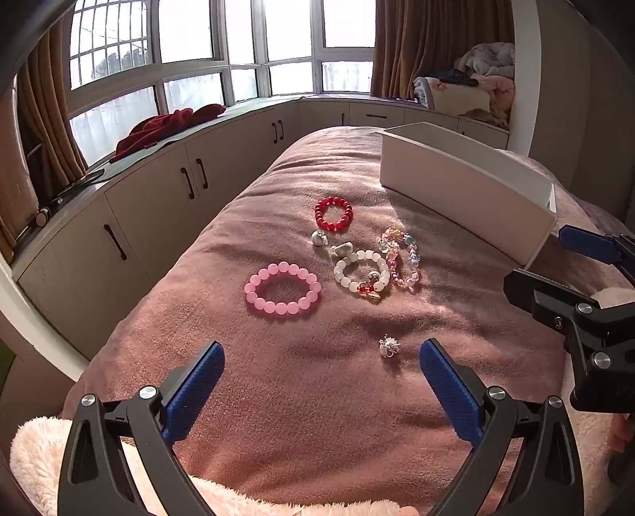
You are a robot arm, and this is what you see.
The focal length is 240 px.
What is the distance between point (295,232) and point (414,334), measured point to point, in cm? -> 20.1 centimetres
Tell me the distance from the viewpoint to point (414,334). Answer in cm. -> 21.7 centimetres
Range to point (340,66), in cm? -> 156.9 centimetres
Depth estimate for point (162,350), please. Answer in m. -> 0.216 metres
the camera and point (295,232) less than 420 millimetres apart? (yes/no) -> yes
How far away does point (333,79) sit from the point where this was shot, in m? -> 1.682 metres
